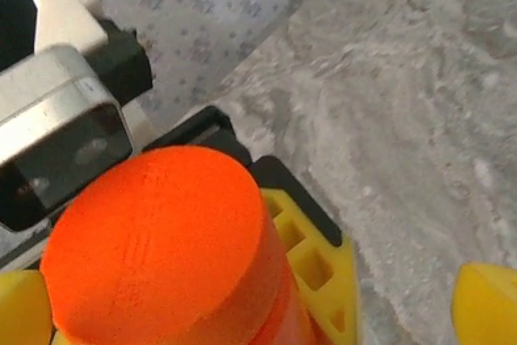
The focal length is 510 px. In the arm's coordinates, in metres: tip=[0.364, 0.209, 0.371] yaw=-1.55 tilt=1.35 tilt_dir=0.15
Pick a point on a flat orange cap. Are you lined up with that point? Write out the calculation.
Flat orange cap: pixel (160, 242)
Going straight down, the gripper lands at: (251, 291)
Error right in the image ≈ -0.016 m
Error up in the image ≈ 0.011 m
Image right, in the arm's axes = (cos(yaw), sin(yaw)) = (cos(-1.55), sin(-1.55)) = (0.021, -1.000)
Image up, in the arm's axes = (-sin(yaw), cos(yaw)) = (1.000, 0.021)
Move = error right × image right + error up × image up = -0.016 × (0.021, -1.000) + 0.011 × (1.000, 0.021) = (0.011, 0.016) m
New position = tip + move = (0.364, 0.209) + (0.011, 0.016) = (0.375, 0.225) m
Length of the move = √(0.011² + 0.016²) = 0.019 m
Lined up (within 0.02 m)? 0.019 < 0.02, so yes
